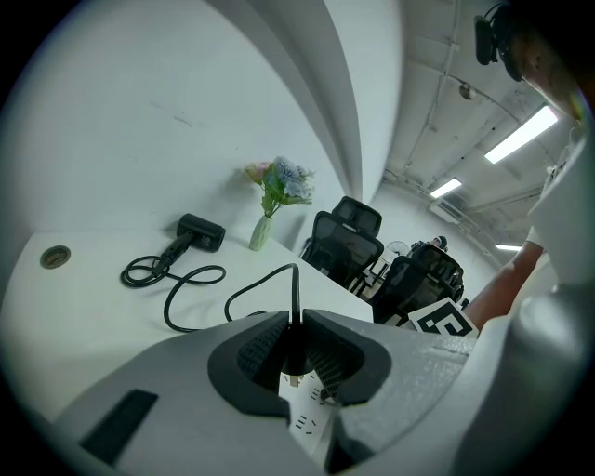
At what distance from the camera does the spot at x=304, y=107 appear (inches)? No need to be exact.
20 inches
Check whether the distance from the camera to the spot at x=297, y=178 is below 8 inches. (Y/N)
N
Determine whether the spot at x=361, y=271 or the spot at x=382, y=200 is closer to the camera.
the spot at x=361, y=271
How far off is the spot at x=393, y=153 from whoever took this picture (inches)? No need to be exact.
118 inches
Tell me if the spot at x=221, y=201 is nearer to the camera than 8 inches. (Y/N)
N
I'd like to know the distance between the spot at x=304, y=107 and the spot at x=194, y=303. Measure in inches. No need to be exact.
31 inches
